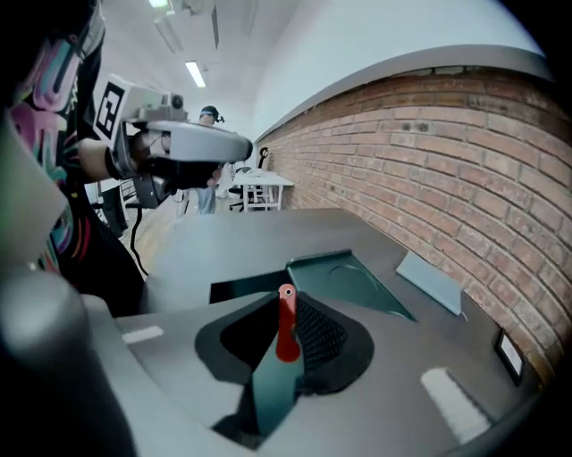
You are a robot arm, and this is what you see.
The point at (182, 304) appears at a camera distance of 18.3 cm.
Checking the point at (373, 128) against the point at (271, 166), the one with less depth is the point at (373, 128).
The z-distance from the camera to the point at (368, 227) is 54.9 cm.
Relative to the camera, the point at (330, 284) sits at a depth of 19.1 cm.
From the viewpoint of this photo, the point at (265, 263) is 31.1 cm away.
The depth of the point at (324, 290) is 18.0 cm.
